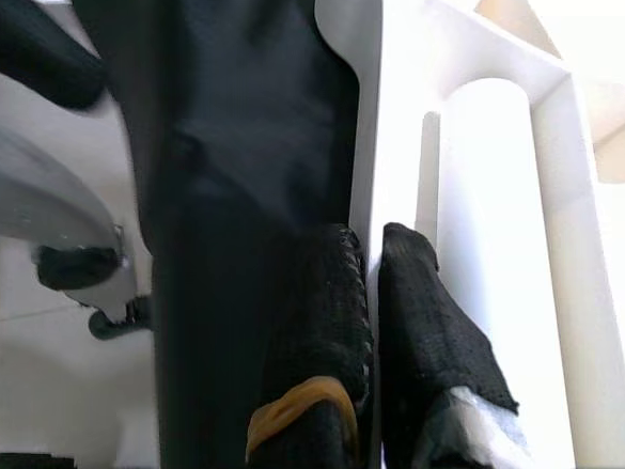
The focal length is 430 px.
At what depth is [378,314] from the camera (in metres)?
0.076

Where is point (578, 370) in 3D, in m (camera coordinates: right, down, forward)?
(0.071, 0.036, 0.115)

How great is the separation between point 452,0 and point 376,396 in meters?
0.115

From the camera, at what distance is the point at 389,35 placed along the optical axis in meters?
0.111

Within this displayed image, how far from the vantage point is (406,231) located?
0.281 feet

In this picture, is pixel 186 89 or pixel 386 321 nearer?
pixel 386 321

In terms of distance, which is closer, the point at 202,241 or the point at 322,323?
the point at 322,323

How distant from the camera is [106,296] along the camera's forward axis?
48.5cm

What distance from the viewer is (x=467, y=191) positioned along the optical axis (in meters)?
0.119

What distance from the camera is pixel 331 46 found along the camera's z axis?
144mm

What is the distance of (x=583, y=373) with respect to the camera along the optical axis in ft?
0.372

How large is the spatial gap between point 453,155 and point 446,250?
0.103 ft

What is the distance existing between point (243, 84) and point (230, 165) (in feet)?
0.099

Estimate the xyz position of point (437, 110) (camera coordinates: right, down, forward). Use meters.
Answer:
(0.041, -0.041, 0.143)

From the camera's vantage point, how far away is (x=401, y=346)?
6.3 centimetres

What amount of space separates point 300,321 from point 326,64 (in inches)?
4.17

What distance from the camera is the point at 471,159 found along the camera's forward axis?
12.4 cm

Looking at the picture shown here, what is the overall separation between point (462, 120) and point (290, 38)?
0.063m

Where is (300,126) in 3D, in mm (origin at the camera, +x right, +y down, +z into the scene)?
(-4, -33, 135)

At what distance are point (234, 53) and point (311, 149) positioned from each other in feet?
0.136

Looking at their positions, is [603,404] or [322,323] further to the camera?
[603,404]
